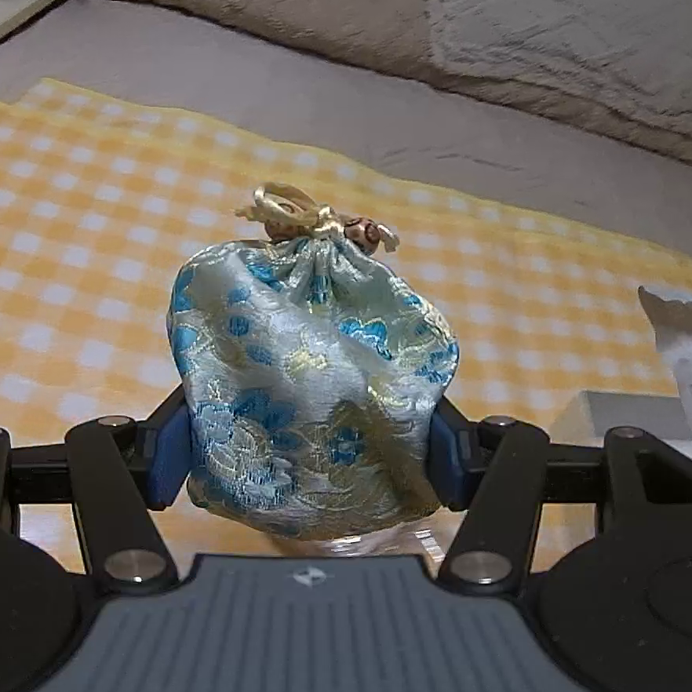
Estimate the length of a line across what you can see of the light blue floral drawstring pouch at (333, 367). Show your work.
Real span ≈ 6.3 cm
Opposite edges: (171, 345), (448, 383)
Span in pixels = √((448 - 171)² + (383 - 345)²) = 280 px
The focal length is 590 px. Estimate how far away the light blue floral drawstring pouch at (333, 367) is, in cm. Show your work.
Depth = focal length × real span / span in pixels = 590 × 6.3 / 280 = 13.3 cm
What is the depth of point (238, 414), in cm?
12.5
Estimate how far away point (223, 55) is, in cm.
70.3
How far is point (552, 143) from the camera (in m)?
0.759
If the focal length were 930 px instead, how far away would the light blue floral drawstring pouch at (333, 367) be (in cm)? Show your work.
Depth = focal length × real span / span in pixels = 930 × 6.3 / 280 = 20.9 cm
